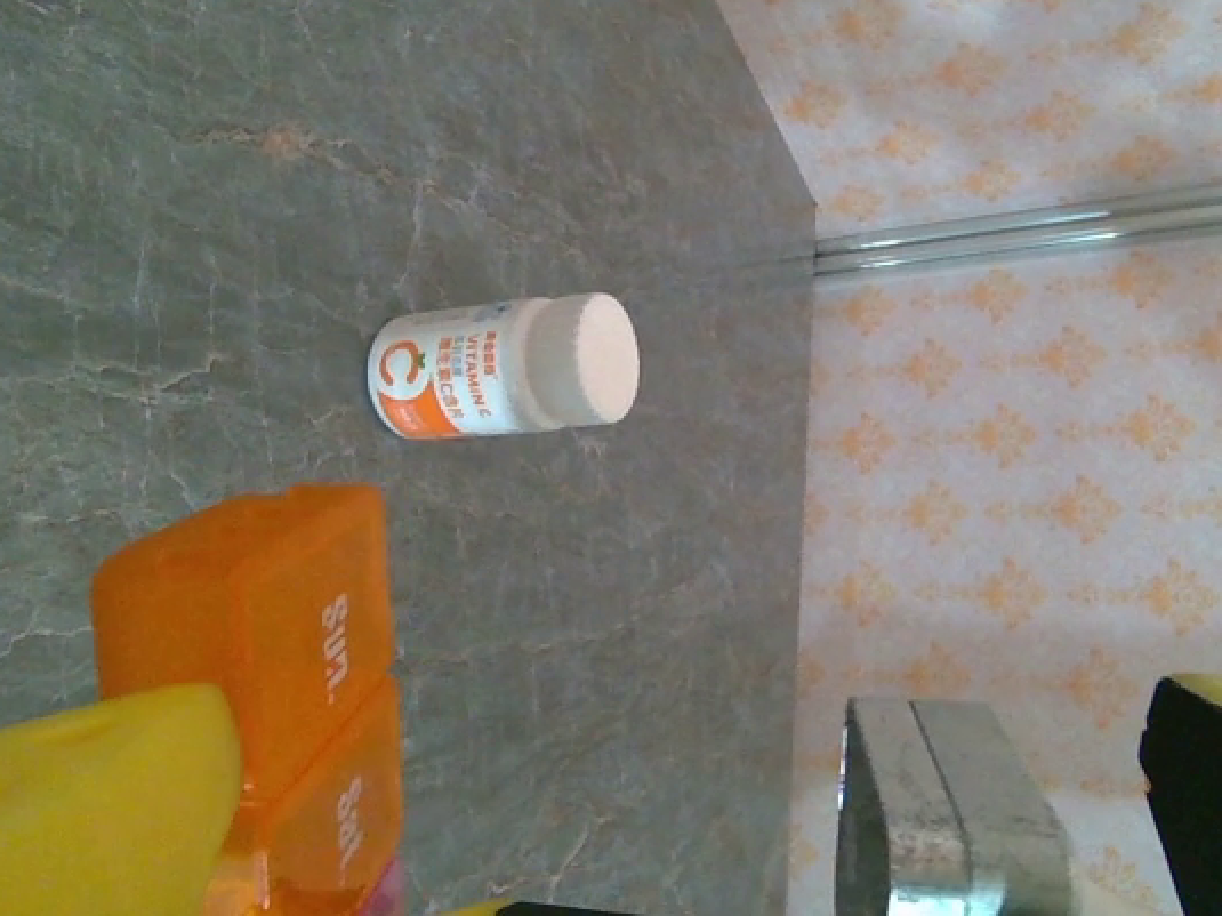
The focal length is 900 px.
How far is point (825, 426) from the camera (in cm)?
86.9
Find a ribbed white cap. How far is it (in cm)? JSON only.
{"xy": [583, 362], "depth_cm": 26.7}
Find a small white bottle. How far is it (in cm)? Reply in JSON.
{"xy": [521, 366], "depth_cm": 27.2}
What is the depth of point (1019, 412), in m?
0.795
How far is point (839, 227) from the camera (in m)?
0.904
